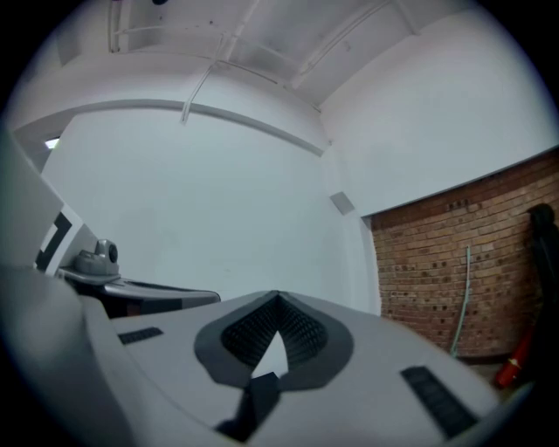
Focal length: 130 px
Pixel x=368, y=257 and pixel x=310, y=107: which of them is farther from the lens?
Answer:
Pixel x=310, y=107.
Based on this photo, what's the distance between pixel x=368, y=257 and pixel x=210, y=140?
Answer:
1476 mm.
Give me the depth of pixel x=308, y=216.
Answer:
954 mm.
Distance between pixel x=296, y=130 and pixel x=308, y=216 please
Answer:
794 mm.
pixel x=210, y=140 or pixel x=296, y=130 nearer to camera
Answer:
Pixel x=210, y=140.
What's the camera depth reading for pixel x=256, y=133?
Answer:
883 mm.
